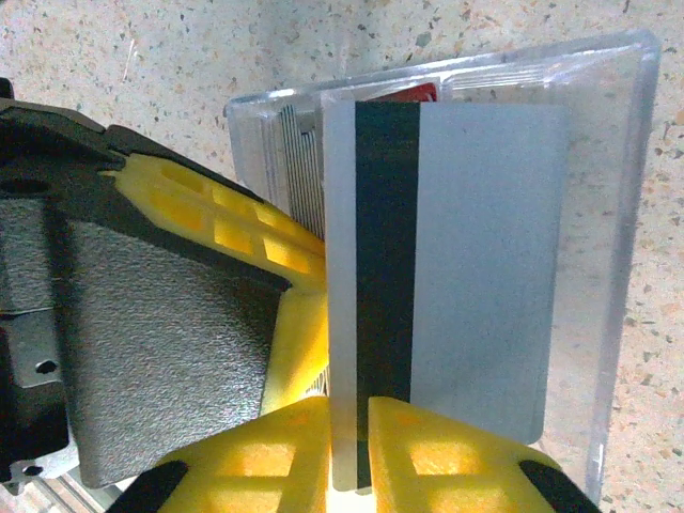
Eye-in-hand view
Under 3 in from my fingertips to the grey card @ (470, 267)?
yes
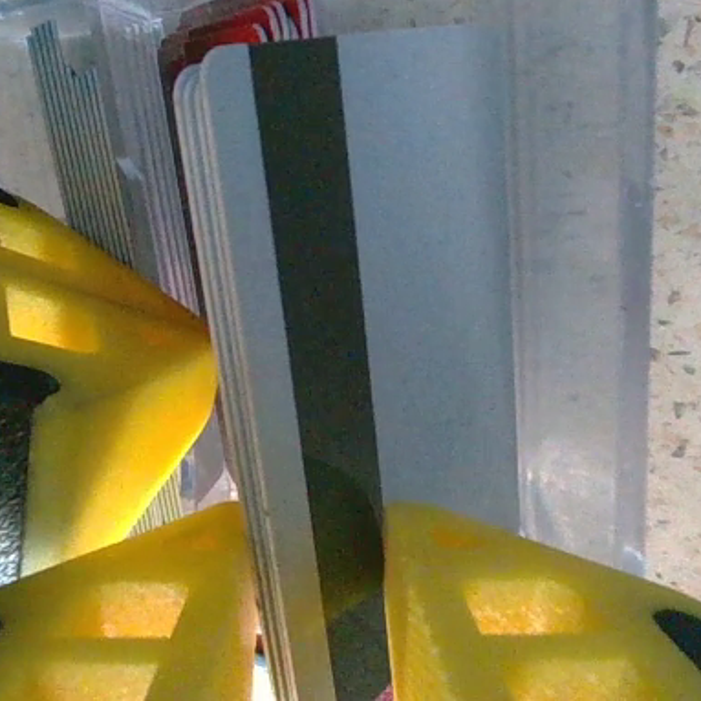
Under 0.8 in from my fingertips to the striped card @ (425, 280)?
no
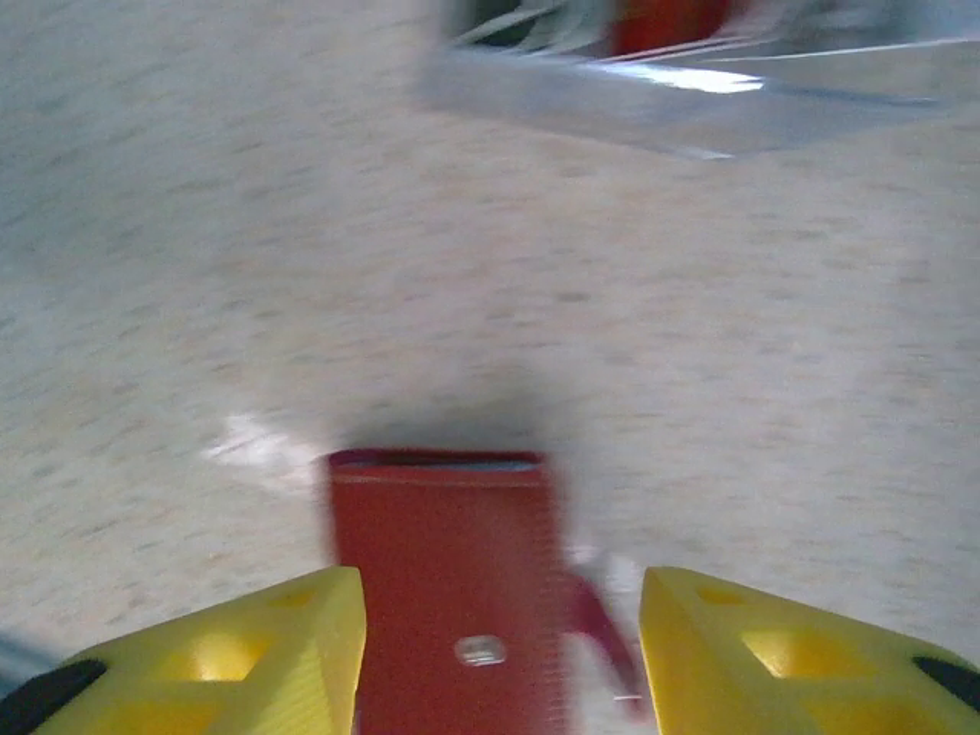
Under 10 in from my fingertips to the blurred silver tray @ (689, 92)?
yes
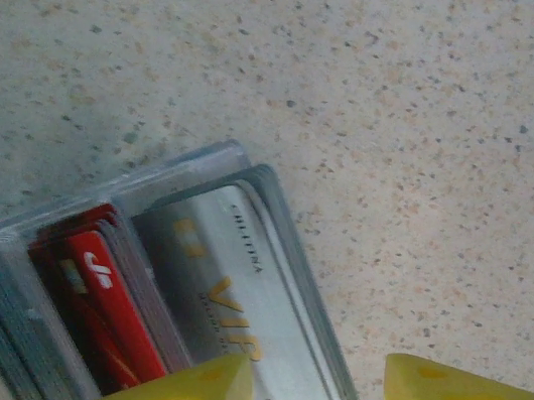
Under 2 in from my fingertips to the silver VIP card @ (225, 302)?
yes
